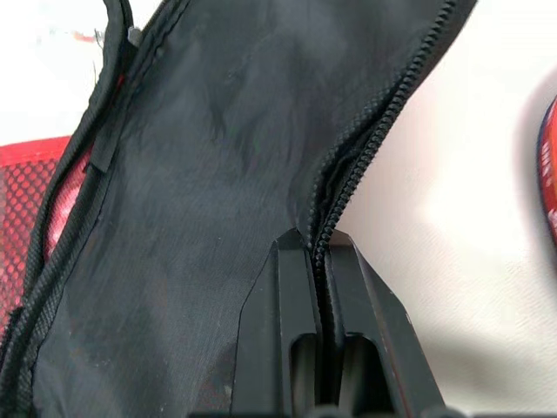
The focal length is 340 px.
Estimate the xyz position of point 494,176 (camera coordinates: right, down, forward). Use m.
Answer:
(0.088, -0.013, 0.135)

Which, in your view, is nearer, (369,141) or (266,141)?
(369,141)

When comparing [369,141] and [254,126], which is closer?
[369,141]

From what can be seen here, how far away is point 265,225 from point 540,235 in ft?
0.33

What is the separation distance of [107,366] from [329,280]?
0.09m

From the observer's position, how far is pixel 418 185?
0.446ft

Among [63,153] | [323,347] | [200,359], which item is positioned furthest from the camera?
[63,153]

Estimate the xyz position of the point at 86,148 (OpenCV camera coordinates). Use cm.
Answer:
(-8.2, -2.7, 14.7)

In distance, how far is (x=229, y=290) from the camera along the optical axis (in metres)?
0.11

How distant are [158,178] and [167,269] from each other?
0.126ft

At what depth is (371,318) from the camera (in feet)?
0.20

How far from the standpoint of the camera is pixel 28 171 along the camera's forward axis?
0.16m

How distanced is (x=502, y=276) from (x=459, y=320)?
0.02 m

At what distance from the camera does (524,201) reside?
0.424 feet

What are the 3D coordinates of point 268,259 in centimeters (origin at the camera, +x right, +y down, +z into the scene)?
(-0.1, 1.1, 7.6)

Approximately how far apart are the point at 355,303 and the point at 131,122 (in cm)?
13.2

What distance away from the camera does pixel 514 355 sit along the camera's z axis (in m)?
0.11

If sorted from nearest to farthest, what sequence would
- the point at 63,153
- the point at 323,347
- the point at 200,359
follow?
the point at 323,347 → the point at 200,359 → the point at 63,153

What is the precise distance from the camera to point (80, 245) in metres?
0.13

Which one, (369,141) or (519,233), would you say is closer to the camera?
(369,141)

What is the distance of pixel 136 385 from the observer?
4.21 inches

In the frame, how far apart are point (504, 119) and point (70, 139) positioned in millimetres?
187

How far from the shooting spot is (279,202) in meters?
0.12
